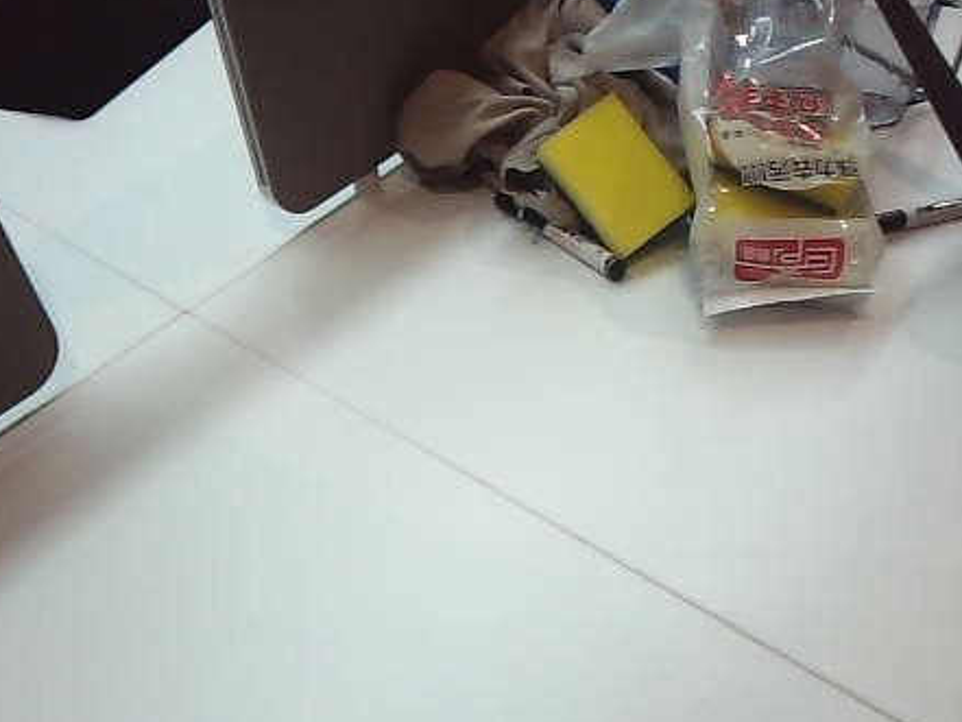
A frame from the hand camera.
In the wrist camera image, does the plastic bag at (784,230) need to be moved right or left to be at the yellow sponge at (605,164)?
Left
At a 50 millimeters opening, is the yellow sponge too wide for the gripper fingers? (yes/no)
Yes
